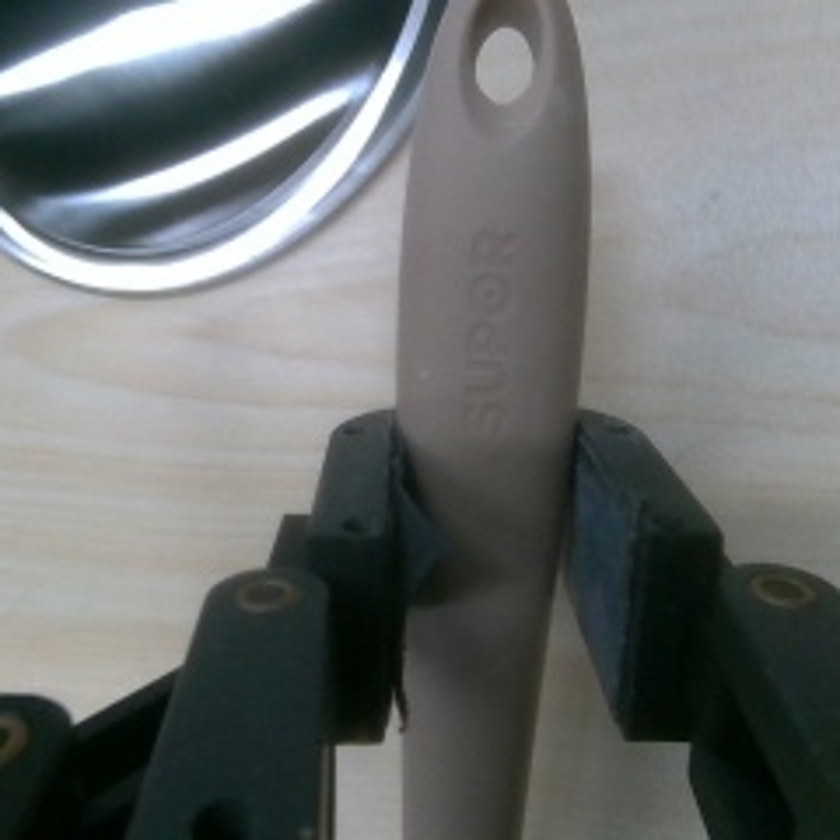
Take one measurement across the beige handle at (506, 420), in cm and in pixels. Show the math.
Physical size ≈ 2.1 cm
Endpoints: (400, 417), (571, 422)
Size in pixels = √((571 - 400)² + (422 - 417)²) = 171 px
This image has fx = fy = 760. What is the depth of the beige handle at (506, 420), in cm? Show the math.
Distance = focal length · physical size / size in pixels = 760 · 2.1 / 171 = 9.3 cm
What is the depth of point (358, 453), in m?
0.095
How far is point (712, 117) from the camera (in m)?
0.127
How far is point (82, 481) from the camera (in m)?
0.179
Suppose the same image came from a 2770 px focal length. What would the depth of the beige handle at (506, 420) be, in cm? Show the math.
Distance = focal length · physical size / size in pixels = 2770 · 2.1 / 171 = 34.0 cm
